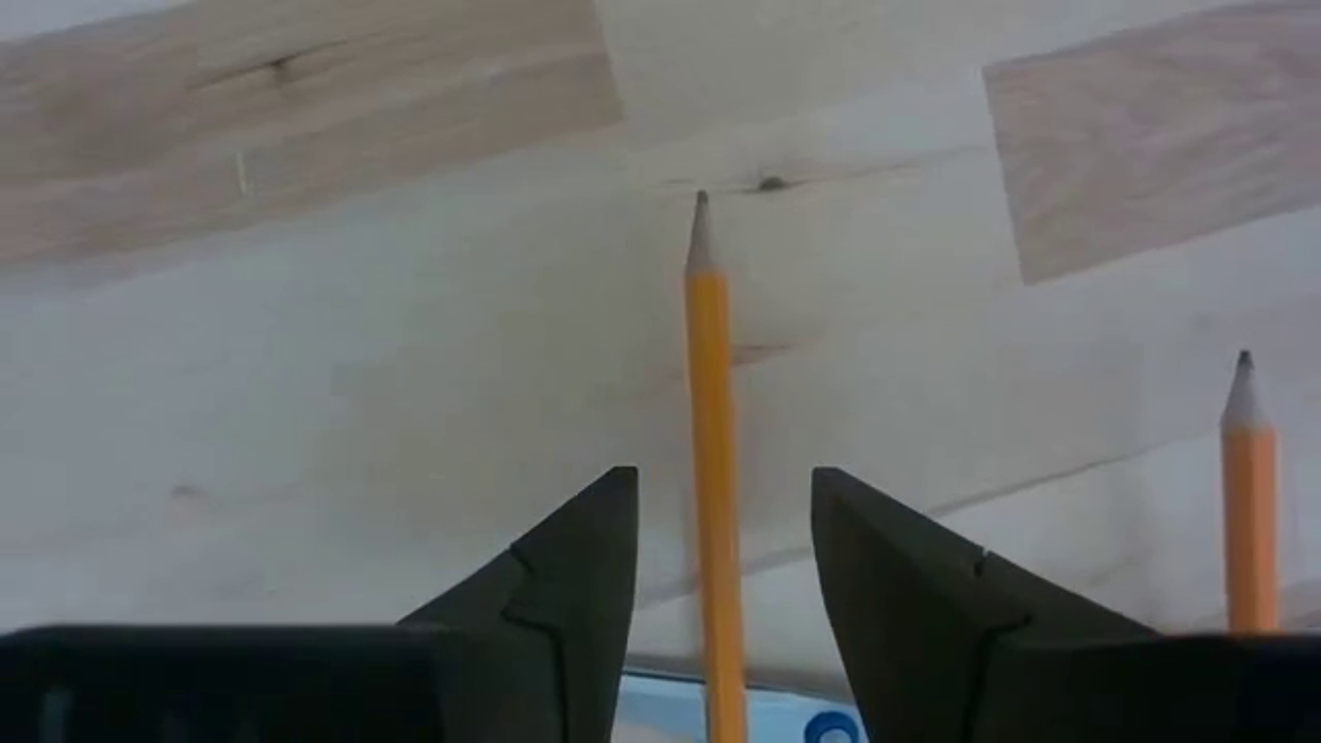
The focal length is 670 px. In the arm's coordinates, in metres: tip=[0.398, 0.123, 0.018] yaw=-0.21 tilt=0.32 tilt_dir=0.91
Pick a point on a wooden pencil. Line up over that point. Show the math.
Wooden pencil: pixel (713, 455)
Spot straight below the gripper: (696, 455)
Error right in the image ≈ 0.003 m
Error up in the image ≈ 0.000 m
Image right, in the arm's axes = (cos(yaw), sin(yaw)) = (cos(-0.21), sin(-0.21)) = (0.978, -0.208)
Image up, in the arm's axes = (-sin(yaw), cos(yaw)) = (0.208, 0.978)
Move = error right * image right + error up * image up = 0.003 * (0.978, -0.208) + 0.000 * (0.208, 0.978) = (0.003, -0.001) m
Target = tip + move = (0.398, 0.123) + (0.003, -0.001) = (0.401, 0.122) m
Distance to move = sqrt(0.003^2 + (-0.001)^2) = 0.003 m
Already lined up (within 0.02 m)? 0.003 < 0.02, so yes
